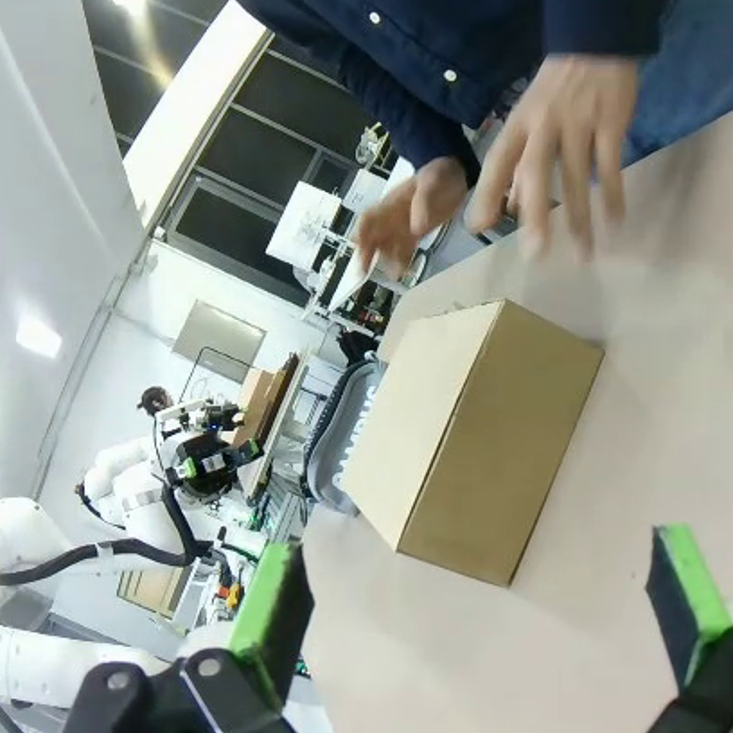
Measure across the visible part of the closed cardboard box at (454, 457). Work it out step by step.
Physical size ≈ 18.7 cm
Opposite edges: (412, 558), (517, 306)
Size in pixels = √((517 − 412)² + (558 − 306)²) = 273 px
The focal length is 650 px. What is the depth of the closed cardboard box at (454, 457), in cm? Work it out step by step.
Depth = focal length × physical size ÷ size in pixels = 650 × 18.7 ÷ 273 = 44.5 cm
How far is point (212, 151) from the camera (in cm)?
579.2
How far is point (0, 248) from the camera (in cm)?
288.9
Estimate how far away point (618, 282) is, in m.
0.476
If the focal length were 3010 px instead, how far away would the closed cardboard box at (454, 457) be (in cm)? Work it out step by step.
Depth = focal length × physical size ÷ size in pixels = 3010 × 18.7 ÷ 273 = 206.2 cm
